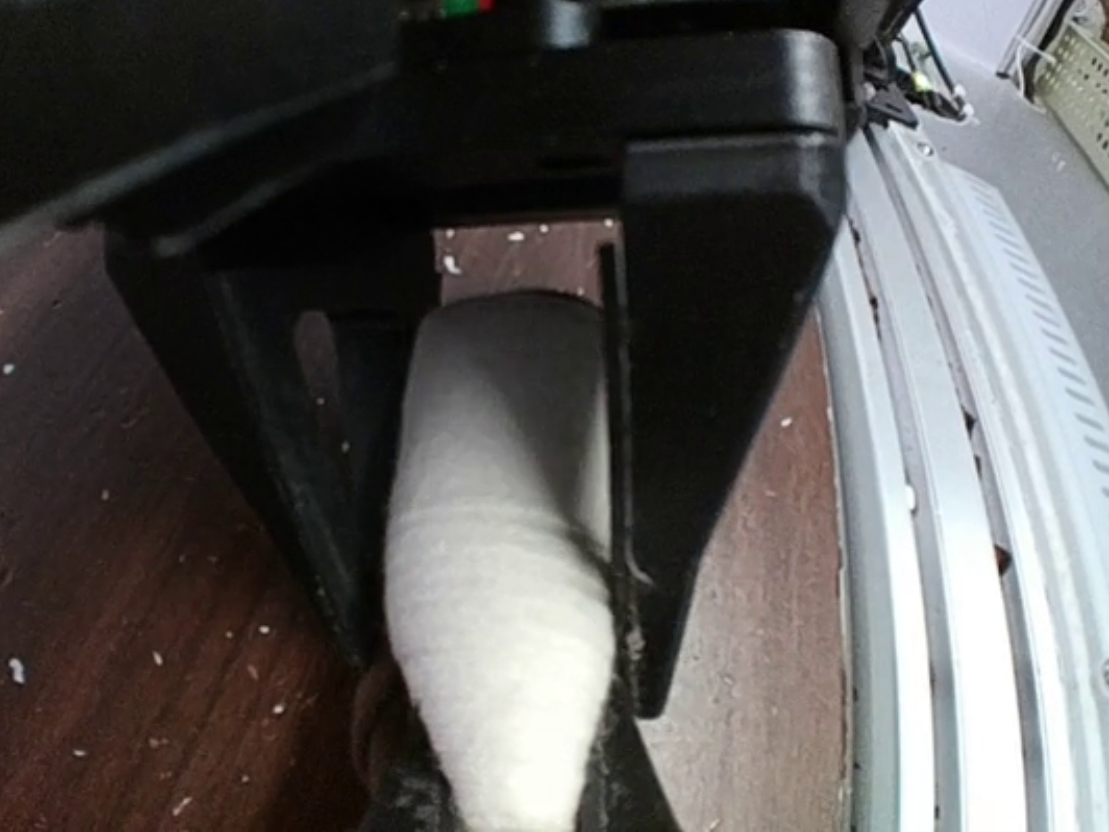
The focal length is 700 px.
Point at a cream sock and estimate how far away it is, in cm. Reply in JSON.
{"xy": [501, 564], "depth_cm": 7.8}
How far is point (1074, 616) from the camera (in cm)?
14.0
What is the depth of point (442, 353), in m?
0.103
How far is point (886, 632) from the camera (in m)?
0.134
